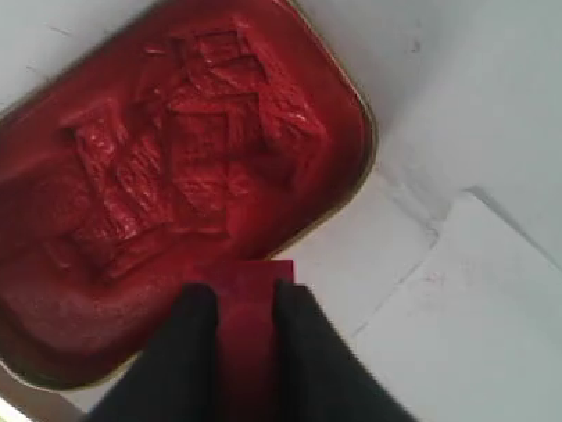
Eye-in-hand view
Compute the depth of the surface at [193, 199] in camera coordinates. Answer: 21.7 centimeters.
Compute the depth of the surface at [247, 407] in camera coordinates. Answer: 9.8 centimeters.
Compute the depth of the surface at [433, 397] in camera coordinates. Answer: 23.5 centimeters.
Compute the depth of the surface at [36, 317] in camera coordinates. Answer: 21.2 centimeters.
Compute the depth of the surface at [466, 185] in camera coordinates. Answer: 23.2 centimeters.
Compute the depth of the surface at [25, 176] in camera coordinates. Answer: 21.1 centimeters.
